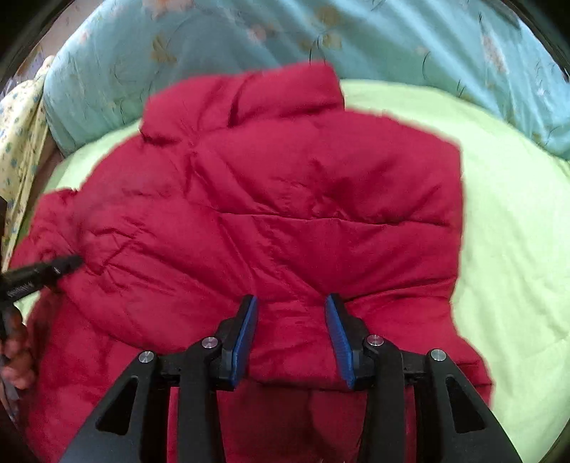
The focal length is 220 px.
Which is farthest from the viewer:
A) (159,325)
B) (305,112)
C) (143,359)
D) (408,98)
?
(408,98)

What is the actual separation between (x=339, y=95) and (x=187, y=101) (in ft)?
0.597

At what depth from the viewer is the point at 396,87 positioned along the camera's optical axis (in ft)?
0.770

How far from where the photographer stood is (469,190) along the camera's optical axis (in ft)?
0.518

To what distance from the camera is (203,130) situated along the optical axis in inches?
7.88

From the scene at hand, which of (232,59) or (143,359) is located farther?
(232,59)

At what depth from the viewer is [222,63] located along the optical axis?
24.8cm

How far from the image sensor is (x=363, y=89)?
0.242 meters

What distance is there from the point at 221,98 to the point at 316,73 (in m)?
0.112

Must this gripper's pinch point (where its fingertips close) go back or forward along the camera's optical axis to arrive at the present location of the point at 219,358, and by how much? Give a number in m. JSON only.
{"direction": "back", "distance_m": 0.059}

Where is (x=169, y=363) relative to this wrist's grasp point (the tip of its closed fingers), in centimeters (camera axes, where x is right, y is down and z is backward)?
(-4.7, 0.9, 6.4)

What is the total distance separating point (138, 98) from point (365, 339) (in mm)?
505

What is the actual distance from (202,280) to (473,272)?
0.663ft

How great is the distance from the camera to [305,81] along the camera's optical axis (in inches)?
7.32

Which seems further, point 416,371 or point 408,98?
point 408,98

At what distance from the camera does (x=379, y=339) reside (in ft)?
0.241

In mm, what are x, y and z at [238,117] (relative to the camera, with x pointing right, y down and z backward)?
(-52, -131, -195)

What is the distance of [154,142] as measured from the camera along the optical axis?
0.212 m

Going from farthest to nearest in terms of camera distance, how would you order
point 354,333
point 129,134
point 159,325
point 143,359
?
point 129,134 > point 159,325 > point 354,333 > point 143,359

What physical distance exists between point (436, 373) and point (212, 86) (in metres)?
0.325

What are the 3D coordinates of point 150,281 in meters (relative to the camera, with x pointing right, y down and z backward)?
(-0.099, 0.027, -0.133)

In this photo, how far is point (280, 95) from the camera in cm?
18.8

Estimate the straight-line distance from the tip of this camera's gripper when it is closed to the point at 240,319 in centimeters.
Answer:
4.4

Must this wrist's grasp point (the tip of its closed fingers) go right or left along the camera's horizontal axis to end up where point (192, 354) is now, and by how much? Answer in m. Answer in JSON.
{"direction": "left", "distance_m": 0.036}

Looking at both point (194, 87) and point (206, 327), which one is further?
point (194, 87)

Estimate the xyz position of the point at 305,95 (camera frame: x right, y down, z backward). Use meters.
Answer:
(0.017, -0.153, -0.188)

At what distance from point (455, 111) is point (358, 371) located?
362mm
